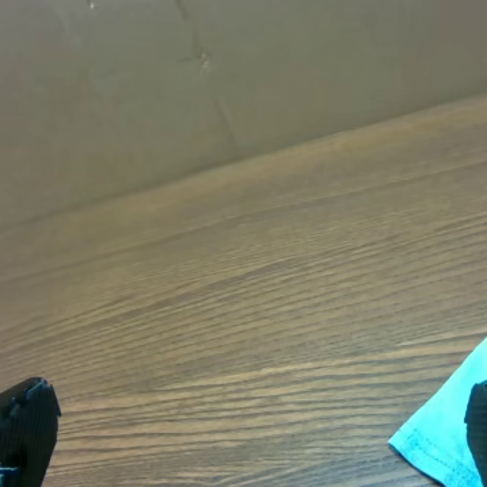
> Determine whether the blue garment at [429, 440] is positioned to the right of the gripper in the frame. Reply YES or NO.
YES
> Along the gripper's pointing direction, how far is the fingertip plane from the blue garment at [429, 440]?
Roughly 9.7cm ahead of the tips.
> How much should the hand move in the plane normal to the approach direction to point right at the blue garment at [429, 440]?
It's 8.9cm to the right and 12.2cm down in the gripper's frame.
